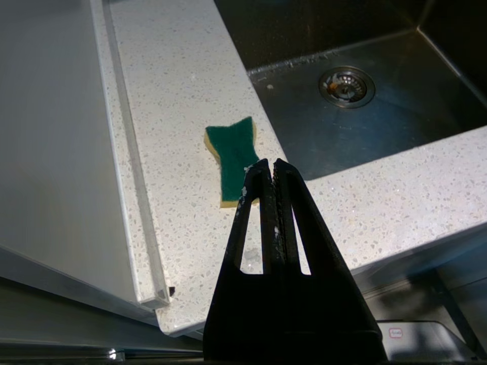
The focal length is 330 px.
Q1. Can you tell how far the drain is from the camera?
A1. roughly 55.5 cm

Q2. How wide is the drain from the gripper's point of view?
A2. roughly 9.4 cm

